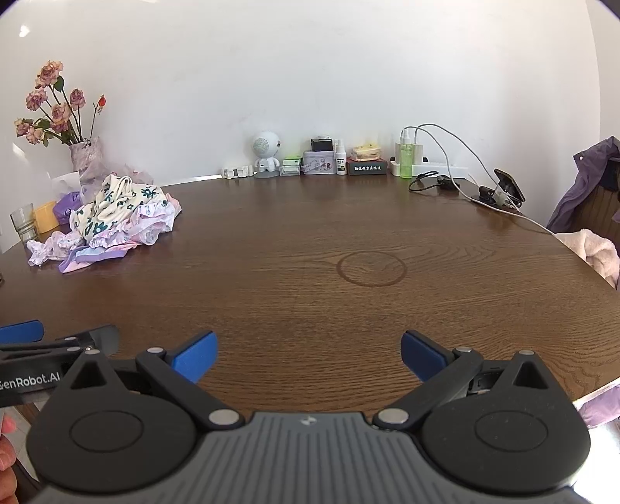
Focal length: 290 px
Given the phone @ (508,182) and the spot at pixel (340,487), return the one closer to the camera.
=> the spot at pixel (340,487)
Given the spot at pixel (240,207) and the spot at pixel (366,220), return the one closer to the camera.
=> the spot at pixel (366,220)
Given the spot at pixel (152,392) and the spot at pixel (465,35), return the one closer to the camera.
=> the spot at pixel (152,392)
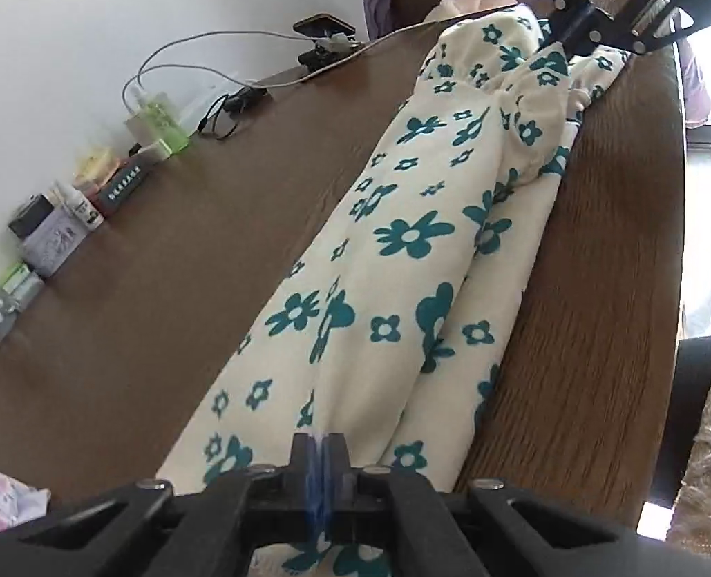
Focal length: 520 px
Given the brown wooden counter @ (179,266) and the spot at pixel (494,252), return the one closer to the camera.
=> the spot at pixel (494,252)
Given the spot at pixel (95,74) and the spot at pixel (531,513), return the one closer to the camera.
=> the spot at pixel (531,513)
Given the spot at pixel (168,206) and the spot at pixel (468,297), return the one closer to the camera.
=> the spot at pixel (468,297)
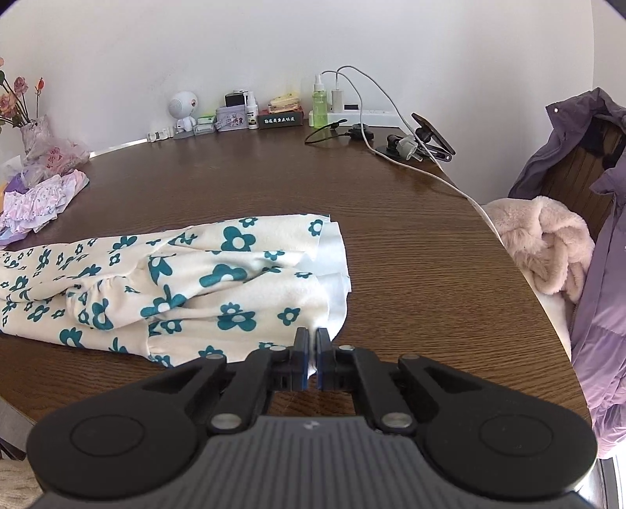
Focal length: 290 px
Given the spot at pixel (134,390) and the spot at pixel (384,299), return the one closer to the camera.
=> the spot at pixel (134,390)
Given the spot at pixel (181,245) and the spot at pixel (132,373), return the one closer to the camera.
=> the spot at pixel (132,373)
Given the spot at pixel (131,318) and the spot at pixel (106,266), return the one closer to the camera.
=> the spot at pixel (131,318)
